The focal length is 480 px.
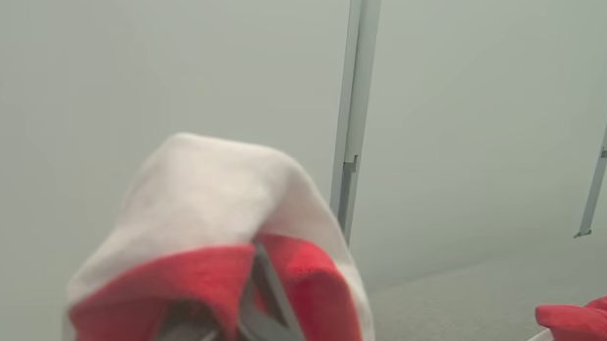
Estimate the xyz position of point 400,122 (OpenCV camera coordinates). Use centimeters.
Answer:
(20.0, -9.6, 104.5)

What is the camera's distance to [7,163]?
577mm

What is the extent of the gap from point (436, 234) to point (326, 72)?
0.545 m

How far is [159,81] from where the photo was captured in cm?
69.5

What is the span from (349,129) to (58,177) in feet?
1.831

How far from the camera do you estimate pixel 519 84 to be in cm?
126.4

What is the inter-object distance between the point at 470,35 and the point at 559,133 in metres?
0.522

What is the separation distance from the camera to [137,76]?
2.204ft

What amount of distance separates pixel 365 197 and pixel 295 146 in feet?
0.765

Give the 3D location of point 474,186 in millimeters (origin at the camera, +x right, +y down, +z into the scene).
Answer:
(427, 44, 1262)

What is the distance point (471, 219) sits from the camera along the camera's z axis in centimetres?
128.9

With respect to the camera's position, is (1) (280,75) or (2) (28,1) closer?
(2) (28,1)

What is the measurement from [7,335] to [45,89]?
0.352 metres

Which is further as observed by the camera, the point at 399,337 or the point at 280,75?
the point at 280,75

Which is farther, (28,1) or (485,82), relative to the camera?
(485,82)

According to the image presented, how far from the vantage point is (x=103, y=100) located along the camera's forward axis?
25.40 inches

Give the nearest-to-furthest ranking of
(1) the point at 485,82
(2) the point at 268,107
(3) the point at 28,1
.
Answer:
(3) the point at 28,1, (2) the point at 268,107, (1) the point at 485,82

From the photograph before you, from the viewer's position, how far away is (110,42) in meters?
0.640

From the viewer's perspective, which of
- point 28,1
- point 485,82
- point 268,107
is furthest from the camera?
point 485,82

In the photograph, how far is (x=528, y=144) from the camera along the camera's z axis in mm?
1360

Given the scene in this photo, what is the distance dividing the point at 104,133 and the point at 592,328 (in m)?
0.619

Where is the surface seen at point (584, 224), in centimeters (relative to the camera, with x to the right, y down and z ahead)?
(93.7, 18.6, 170.2)

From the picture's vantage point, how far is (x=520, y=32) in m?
1.214
